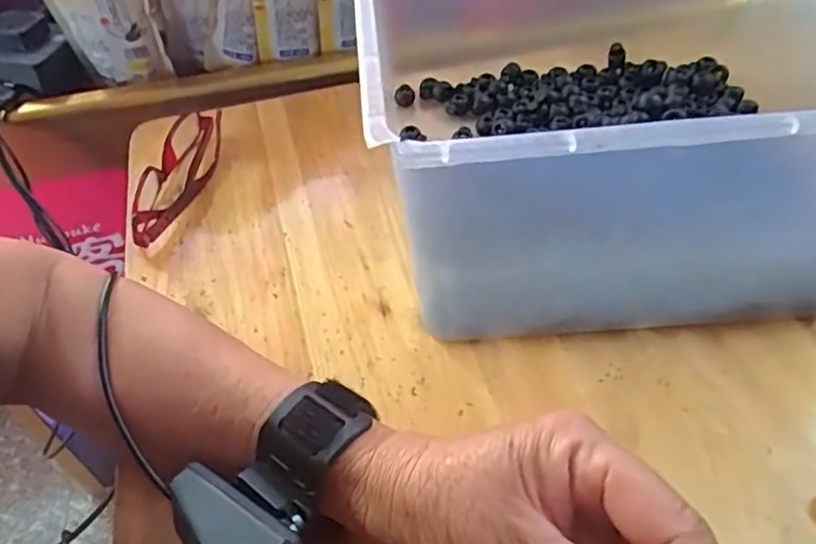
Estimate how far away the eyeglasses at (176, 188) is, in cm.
44.5
